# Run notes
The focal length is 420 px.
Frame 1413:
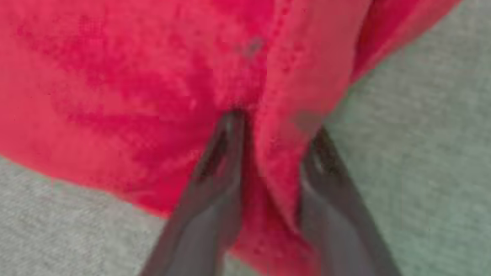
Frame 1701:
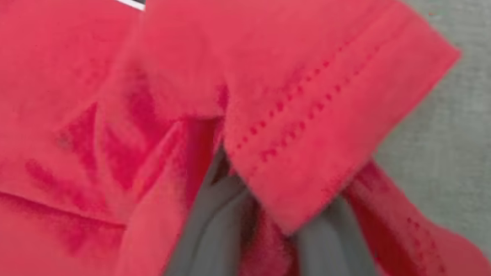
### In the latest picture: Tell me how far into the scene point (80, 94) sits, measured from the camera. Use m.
Around 0.171 metres.

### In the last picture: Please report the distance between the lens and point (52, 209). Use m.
Around 0.180 metres.

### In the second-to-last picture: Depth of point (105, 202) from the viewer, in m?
Around 0.108 metres.

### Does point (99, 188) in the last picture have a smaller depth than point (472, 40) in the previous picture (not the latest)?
No.

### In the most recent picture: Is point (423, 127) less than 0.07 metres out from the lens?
No.

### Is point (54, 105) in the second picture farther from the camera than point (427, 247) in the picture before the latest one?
Yes.

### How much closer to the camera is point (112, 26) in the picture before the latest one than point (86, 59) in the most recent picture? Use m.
0.076 metres.

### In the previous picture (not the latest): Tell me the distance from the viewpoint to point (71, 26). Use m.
Around 0.099 metres.

